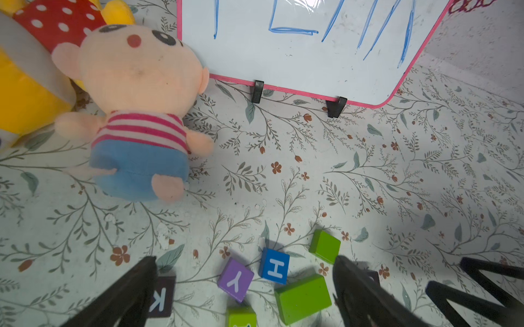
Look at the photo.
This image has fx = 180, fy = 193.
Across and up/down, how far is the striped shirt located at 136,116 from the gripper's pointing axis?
10.3 centimetres to the left, 4.8 centimetres up

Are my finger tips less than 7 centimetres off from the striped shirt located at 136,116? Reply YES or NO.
NO

